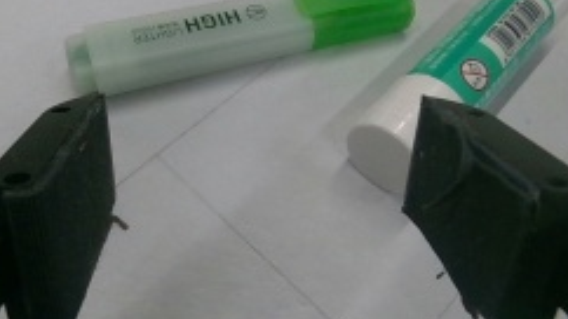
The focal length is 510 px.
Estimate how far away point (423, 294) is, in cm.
14.2
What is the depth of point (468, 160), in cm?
8.7
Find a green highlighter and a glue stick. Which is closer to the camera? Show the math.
Green highlighter: at (235, 29), depth ≈ 16.9 cm
Glue stick: at (465, 64), depth ≈ 14.9 cm
Compare the depths: 14.9 < 16.9
Answer: glue stick
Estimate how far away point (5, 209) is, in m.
0.08
